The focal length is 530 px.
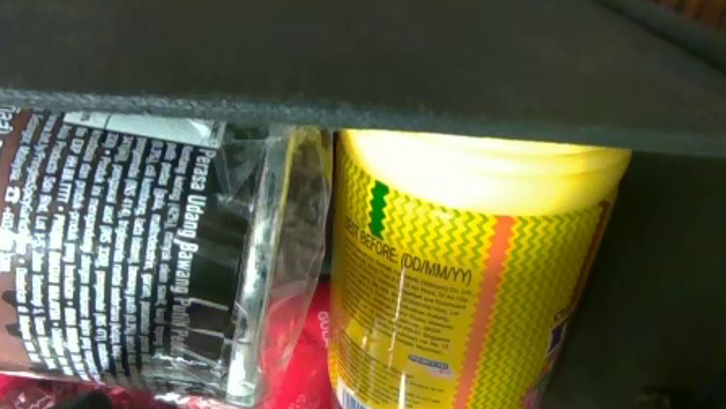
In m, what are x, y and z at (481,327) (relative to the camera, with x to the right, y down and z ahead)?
(0.023, 0.024, 0.101)

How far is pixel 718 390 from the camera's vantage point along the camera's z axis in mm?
81

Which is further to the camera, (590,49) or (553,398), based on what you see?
(553,398)

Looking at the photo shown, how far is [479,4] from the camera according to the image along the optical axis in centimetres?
10.8

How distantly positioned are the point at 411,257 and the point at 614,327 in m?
0.047

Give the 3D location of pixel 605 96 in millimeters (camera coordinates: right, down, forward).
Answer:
(33, -14, 71)

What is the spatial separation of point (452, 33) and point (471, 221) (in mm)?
32

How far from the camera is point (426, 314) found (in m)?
0.101

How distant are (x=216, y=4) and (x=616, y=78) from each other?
65mm

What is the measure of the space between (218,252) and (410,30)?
0.051 m

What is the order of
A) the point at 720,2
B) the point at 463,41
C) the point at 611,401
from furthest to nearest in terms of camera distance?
the point at 720,2
the point at 611,401
the point at 463,41

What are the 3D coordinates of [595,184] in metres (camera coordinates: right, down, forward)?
(0.040, -0.003, 0.090)

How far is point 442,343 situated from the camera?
103 mm

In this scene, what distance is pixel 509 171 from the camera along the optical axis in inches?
3.33

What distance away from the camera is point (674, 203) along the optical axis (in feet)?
0.303

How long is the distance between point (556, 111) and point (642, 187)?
0.047m

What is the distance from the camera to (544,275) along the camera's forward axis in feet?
0.321

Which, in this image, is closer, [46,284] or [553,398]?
[46,284]

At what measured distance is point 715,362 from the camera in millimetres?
82

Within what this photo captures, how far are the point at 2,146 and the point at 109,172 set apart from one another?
19 millimetres

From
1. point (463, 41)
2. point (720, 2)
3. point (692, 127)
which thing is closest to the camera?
point (692, 127)

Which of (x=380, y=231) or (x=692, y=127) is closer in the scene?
(x=692, y=127)

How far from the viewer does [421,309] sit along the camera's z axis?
3.96 inches
